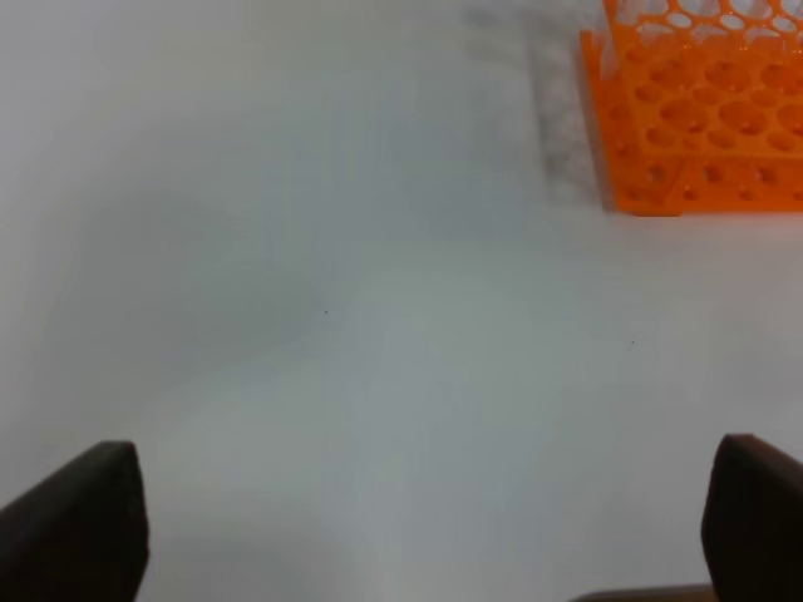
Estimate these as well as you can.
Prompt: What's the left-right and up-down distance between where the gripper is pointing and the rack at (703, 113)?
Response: Go 0.169 meters right and 0.003 meters up.

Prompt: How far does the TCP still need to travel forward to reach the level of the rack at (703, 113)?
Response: The rack at (703, 113): 0.348 meters.

